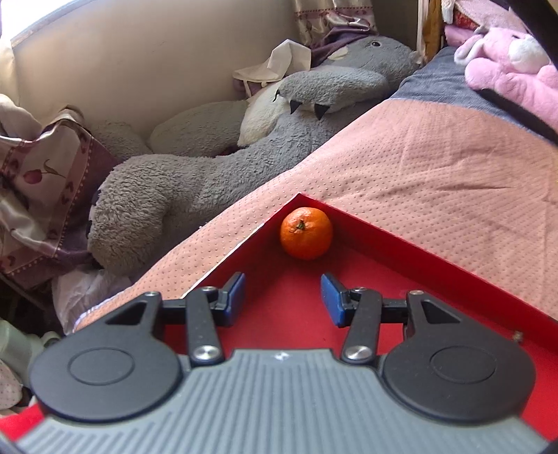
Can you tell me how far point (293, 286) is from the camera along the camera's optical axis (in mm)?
190

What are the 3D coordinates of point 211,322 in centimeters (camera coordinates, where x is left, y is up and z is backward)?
(2.3, -3.4, -7.6)

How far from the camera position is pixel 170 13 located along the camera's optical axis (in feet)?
2.281

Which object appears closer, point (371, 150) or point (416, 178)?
point (416, 178)

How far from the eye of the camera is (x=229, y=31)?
911 mm

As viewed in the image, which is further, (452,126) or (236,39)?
(236,39)

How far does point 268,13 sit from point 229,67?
0.367 meters

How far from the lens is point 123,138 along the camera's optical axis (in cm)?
65.4

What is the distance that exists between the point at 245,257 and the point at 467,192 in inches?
9.28

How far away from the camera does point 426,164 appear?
261 millimetres

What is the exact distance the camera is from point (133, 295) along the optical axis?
0.673 ft

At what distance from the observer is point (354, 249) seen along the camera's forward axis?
0.669 feet

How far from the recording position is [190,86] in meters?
0.911

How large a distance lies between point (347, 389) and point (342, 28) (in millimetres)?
1368

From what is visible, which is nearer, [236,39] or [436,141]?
[436,141]

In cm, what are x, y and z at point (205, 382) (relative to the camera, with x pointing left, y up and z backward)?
(1.9, -4.0, -5.1)

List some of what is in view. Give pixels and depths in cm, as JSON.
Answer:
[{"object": "red tray", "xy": [401, 250], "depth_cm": 17.4}, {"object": "orange", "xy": [306, 233], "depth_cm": 18.3}, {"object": "pink blanket", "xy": [417, 168], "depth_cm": 25.8}, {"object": "grey plush toy", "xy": [209, 174], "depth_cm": 66.6}]

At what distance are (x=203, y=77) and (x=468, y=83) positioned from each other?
95.4 cm
